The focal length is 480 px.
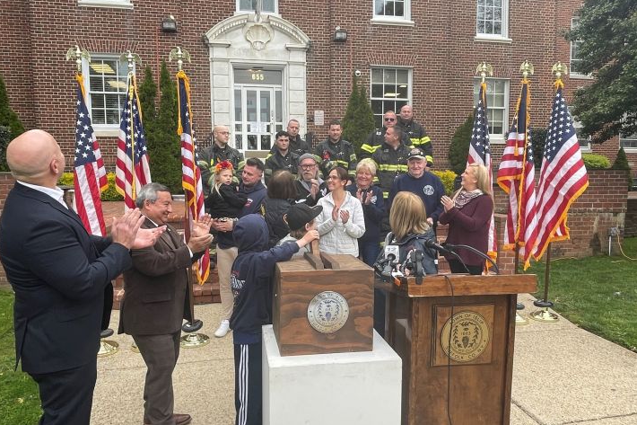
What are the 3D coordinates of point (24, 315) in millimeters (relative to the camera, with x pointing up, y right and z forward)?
(-490, -1396, 2259)

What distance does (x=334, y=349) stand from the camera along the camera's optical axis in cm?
257

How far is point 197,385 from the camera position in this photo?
4124 millimetres

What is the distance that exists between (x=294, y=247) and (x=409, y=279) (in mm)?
694

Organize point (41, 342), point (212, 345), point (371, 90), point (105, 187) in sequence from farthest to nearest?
point (371, 90)
point (105, 187)
point (212, 345)
point (41, 342)

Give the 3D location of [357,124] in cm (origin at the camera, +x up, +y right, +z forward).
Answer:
(241, 107, 1304)

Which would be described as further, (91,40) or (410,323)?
(91,40)

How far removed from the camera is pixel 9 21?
12.0m

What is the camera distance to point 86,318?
2333 mm

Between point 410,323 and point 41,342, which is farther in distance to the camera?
point 410,323

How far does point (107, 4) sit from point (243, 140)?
15.7ft

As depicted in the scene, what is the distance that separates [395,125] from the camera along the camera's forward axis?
21.5 ft

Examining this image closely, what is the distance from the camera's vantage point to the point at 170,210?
3191 mm

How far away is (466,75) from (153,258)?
13913 mm

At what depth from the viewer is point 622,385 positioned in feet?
13.5

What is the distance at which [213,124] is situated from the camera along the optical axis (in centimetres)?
1288

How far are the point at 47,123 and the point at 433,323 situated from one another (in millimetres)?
12343

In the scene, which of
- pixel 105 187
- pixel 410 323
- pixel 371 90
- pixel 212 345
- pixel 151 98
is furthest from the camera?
pixel 371 90

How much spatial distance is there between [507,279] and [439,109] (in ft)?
41.4

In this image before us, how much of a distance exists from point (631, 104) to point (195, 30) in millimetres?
10391

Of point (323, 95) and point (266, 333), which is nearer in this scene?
point (266, 333)

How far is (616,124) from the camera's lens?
10697 millimetres

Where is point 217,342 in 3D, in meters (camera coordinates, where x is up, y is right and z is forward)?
(-1.40, -1.08, 5.11)
